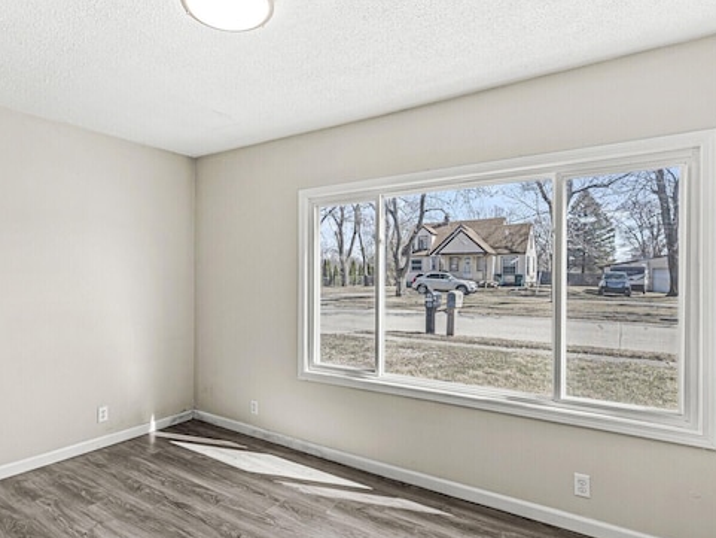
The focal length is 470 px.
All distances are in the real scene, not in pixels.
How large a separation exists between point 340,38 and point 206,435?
3.32 meters

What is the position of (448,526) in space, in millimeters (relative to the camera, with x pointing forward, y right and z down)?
(2722, 500, 1446)

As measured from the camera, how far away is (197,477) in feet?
10.6

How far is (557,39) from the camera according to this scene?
7.88ft

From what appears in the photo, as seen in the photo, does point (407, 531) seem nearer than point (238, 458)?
Yes

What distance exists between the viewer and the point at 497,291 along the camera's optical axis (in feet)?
10.2

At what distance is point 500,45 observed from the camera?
2.44 m

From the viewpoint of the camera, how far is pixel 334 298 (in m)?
3.79

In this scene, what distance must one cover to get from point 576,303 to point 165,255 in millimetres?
3352

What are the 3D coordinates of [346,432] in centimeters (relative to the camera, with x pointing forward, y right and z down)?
(355, -10, 122)

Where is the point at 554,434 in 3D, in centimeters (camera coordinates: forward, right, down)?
(278, 110, 93)

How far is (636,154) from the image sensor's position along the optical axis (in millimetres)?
2579

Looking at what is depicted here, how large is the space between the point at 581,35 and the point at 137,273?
3597mm

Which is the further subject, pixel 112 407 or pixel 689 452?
pixel 112 407

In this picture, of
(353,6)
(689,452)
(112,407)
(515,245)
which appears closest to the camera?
(353,6)

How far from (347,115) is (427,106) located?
0.57 m

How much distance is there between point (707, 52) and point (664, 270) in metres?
1.07

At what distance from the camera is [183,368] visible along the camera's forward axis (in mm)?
4407

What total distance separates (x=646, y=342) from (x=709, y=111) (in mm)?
1180

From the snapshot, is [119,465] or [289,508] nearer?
[289,508]

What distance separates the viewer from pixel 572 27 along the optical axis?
2295mm

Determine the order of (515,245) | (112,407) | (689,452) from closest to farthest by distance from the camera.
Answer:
(689,452) < (515,245) < (112,407)

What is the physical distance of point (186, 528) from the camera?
2594 millimetres
